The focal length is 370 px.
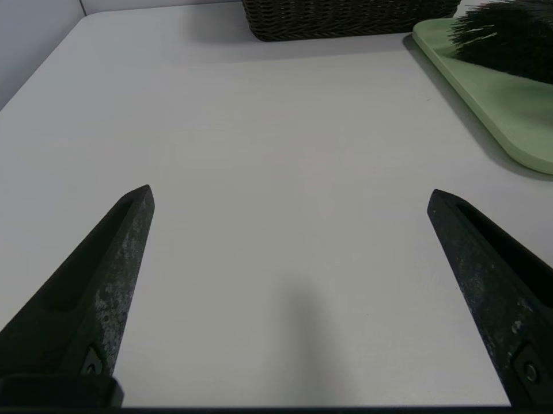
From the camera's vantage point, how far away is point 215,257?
215mm

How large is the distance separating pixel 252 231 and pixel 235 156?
78 mm

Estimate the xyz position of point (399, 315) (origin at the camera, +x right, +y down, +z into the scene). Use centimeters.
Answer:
(6.1, 5.4, 18.5)

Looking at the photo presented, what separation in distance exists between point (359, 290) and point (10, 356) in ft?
0.53

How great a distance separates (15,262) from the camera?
8.48 inches

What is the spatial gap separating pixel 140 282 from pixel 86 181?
109 mm

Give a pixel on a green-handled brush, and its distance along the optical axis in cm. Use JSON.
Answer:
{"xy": [531, 39], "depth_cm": 32.8}

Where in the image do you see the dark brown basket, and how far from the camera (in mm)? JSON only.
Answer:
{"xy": [348, 18], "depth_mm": 414}

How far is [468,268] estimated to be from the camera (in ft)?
0.33

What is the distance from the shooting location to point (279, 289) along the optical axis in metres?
0.20

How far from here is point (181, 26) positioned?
0.49m

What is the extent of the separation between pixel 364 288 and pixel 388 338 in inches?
1.12

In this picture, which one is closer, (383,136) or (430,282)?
(430,282)

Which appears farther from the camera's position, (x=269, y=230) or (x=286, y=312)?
(x=269, y=230)

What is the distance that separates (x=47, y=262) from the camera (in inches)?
8.49

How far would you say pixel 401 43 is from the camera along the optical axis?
415 millimetres

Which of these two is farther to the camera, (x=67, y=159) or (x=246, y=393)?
(x=67, y=159)

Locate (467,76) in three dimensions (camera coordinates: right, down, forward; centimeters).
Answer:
(17.7, -12.1, 35.2)

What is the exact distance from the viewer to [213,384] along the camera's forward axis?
0.16 m
